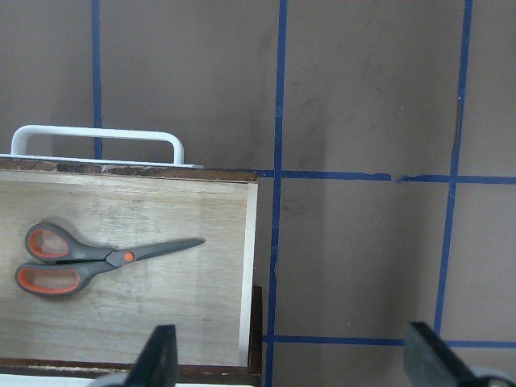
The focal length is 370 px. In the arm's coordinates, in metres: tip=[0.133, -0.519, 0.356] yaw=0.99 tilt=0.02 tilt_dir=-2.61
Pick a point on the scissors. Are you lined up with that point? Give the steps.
Scissors: pixel (70, 265)
Going straight down, the gripper lands at: (275, 214)
Gap right in the picture ≈ -0.212 m
Gap up in the picture ≈ -0.032 m
Picture right, in the arm's axes = (cos(yaw), sin(yaw)) = (cos(0.99), sin(0.99)) = (0.549, 0.836)
Picture up, in the arm's axes = (-sin(yaw), cos(yaw)) = (-0.836, 0.549)
Move = gap right * picture right + gap up * picture up = -0.212 * (0.549, 0.836) + (-0.032) * (-0.836, 0.549) = (-0.090, -0.195) m
Target = tip + move = (0.133, -0.519) + (-0.090, -0.195) = (0.043, -0.714) m
Distance to move = sqrt((-0.090)^2 + (-0.195)^2) = 0.215 m
Lined up (within 0.02 m)? 0.215 >= 0.02, so no
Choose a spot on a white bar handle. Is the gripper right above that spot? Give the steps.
White bar handle: pixel (22, 135)
Going straight down, the gripper lands at: (275, 214)
Gap right in the picture ≈ -0.251 m
Gap up in the picture ≈ 0.102 m
Picture right, in the arm's axes = (cos(yaw), sin(yaw)) = (cos(0.99), sin(0.99)) = (0.549, 0.836)
Picture up, in the arm's axes = (-sin(yaw), cos(yaw)) = (-0.836, 0.549)
Move = gap right * picture right + gap up * picture up = -0.251 * (0.549, 0.836) + 0.102 * (-0.836, 0.549) = (-0.223, -0.154) m
Target = tip + move = (0.133, -0.519) + (-0.223, -0.154) = (-0.090, -0.673) m
Distance to move = sqrt((-0.223)^2 + (-0.154)^2) = 0.271 m
Lined up (within 0.02 m)? 0.271 >= 0.02, so no
